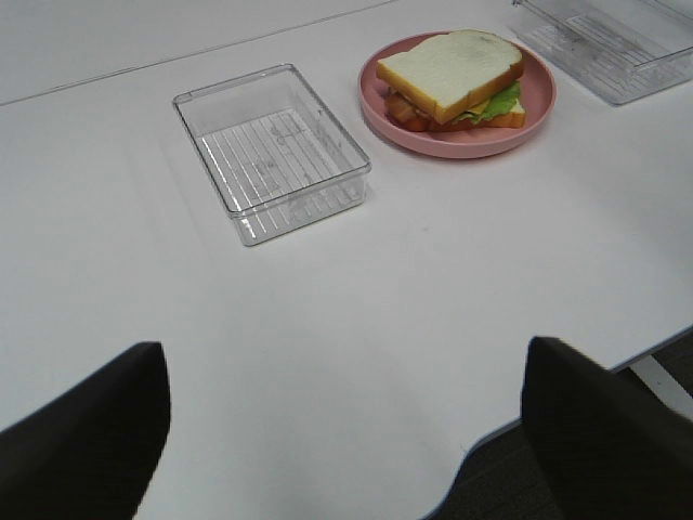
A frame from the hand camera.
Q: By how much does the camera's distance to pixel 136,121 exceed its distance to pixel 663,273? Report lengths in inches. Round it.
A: 7 inches
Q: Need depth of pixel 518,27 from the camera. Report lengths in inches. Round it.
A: 27 inches
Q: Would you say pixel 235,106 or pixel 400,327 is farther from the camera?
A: Pixel 235,106
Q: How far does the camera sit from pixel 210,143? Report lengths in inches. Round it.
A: 22 inches
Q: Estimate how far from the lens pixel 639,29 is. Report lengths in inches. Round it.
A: 25 inches
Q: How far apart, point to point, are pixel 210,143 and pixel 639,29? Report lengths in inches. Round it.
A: 20 inches
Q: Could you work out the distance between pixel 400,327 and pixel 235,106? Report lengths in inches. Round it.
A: 12 inches
